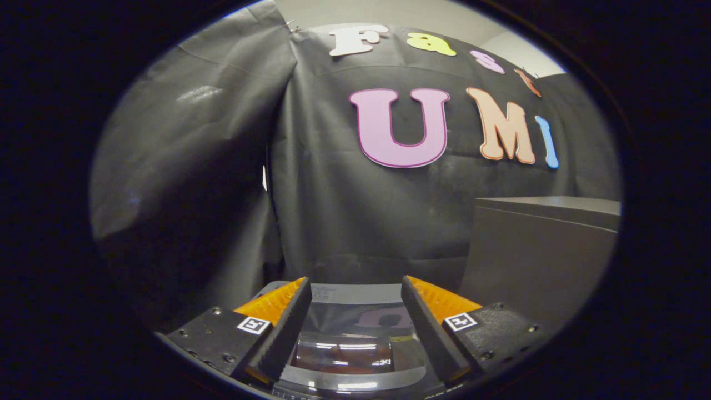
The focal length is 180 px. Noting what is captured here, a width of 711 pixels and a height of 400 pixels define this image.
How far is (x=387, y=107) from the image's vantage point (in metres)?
0.403

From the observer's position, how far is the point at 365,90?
0.402 metres

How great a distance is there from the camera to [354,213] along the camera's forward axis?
0.412m

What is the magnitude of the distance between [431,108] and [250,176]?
1.633 feet

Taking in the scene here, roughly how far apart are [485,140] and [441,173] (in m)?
0.193

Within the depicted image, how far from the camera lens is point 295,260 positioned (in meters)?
0.404

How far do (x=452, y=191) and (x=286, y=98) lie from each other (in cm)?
53.0

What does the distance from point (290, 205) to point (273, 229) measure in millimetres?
86

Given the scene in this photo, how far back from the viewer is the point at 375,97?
15.84 inches

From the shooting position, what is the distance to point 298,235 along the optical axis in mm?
401

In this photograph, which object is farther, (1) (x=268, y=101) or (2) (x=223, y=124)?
(1) (x=268, y=101)

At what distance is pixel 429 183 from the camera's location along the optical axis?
0.412 meters

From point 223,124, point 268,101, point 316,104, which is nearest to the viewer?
point 223,124

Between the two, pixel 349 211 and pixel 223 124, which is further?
pixel 349 211

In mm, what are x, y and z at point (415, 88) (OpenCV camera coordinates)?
(157, -387, 393)

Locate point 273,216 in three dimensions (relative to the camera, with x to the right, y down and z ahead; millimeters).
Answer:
(-213, 26, 413)

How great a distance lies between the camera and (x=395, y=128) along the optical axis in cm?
41.1
